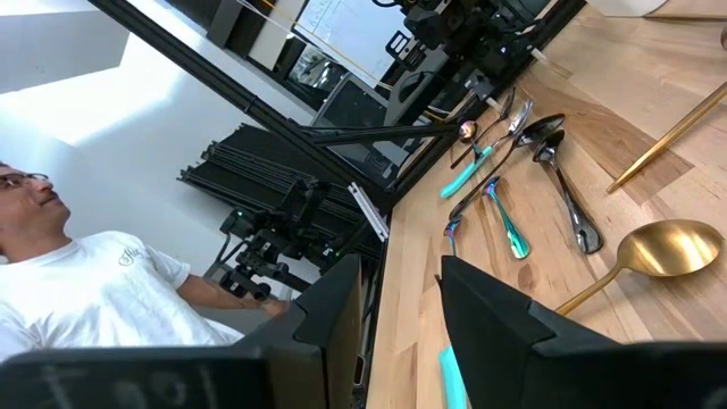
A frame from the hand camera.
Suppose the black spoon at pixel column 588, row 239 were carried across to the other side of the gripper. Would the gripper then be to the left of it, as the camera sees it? no
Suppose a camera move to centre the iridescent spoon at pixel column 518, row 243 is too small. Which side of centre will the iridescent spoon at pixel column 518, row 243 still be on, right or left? right
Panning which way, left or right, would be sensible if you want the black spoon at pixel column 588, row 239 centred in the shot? right
